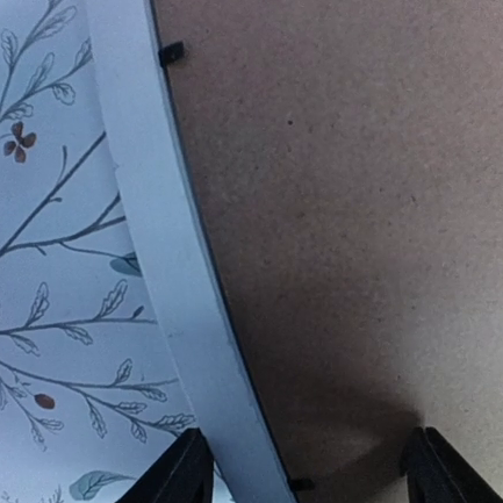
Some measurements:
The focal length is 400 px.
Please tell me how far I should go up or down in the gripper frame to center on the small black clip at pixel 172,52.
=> up by 9.3 cm
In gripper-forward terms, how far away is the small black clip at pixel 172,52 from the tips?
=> approximately 2.9 cm
